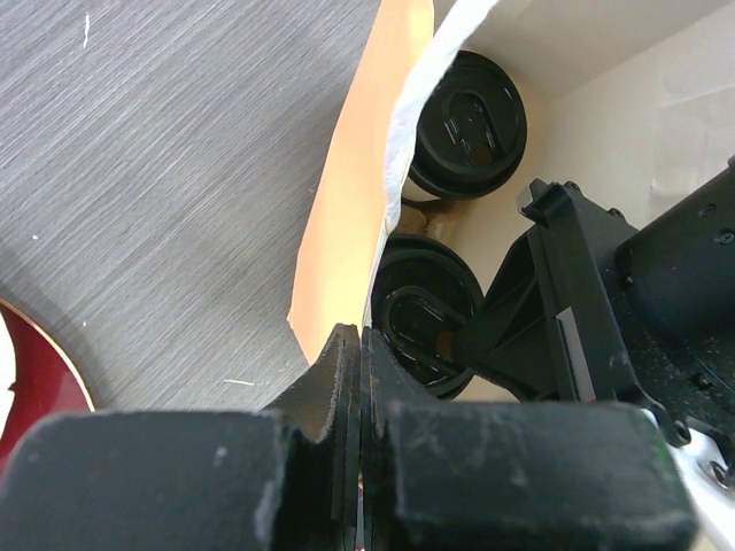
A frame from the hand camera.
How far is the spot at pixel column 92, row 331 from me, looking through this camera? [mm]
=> Approximately 343mm.
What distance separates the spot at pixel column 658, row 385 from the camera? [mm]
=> The camera is 97mm from the spot at pixel column 658, row 385.
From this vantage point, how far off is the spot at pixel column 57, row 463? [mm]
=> 32mm.
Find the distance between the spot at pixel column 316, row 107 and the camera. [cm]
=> About 37.4cm.
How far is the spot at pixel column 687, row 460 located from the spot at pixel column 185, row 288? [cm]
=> Looks like 34.1cm.
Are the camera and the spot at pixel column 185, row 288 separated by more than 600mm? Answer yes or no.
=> no
